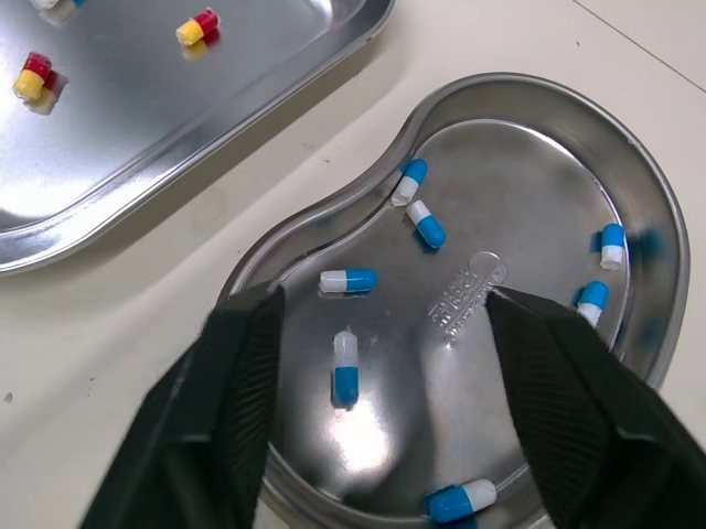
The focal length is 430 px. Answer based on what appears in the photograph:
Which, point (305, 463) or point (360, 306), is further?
point (360, 306)

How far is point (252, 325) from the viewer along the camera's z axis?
77mm

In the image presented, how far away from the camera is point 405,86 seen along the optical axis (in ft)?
0.625

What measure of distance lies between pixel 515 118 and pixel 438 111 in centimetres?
3.8

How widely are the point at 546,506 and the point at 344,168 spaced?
0.131 m

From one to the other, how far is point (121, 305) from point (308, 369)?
0.064 metres

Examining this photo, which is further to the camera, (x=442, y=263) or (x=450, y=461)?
(x=442, y=263)

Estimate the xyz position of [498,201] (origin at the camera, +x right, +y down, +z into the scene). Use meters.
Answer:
(0.058, -0.026, 0.173)

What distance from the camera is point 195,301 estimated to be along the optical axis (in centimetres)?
14.3

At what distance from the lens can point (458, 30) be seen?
0.682ft

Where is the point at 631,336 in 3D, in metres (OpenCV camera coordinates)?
(0.099, 0.025, 0.152)

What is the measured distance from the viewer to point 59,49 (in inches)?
6.88

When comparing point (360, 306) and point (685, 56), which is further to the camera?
point (685, 56)

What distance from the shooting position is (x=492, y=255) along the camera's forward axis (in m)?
0.165

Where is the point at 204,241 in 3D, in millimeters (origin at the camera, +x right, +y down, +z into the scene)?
(-52, -9, 151)

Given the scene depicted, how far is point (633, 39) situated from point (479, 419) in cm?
22.2

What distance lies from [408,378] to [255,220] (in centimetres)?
7.7

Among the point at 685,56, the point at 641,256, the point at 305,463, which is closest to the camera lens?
the point at 305,463

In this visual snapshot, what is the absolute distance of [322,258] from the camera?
148 mm

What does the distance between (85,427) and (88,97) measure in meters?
0.124

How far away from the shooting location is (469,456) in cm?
13.5

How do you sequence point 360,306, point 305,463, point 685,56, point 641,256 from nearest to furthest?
point 305,463 < point 360,306 < point 641,256 < point 685,56

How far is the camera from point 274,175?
6.50 inches
